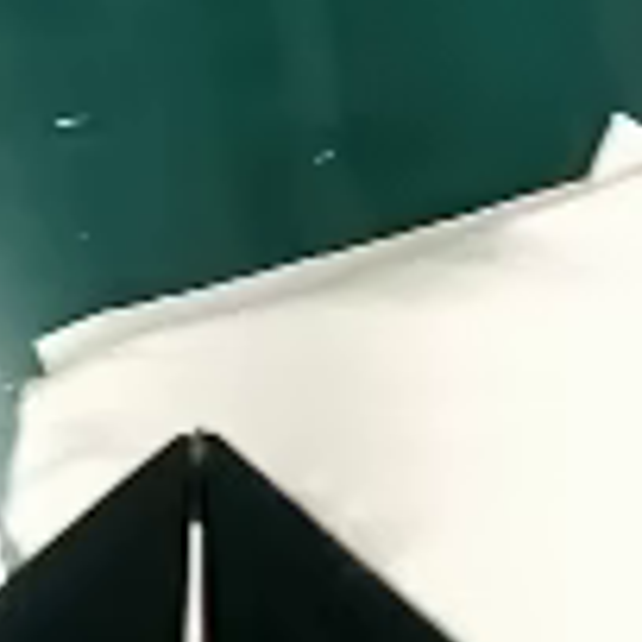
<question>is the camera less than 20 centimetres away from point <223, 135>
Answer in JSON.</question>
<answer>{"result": false}</answer>
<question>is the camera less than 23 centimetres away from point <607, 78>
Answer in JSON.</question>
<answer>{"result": false}</answer>
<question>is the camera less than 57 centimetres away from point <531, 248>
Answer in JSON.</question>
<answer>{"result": true}</answer>
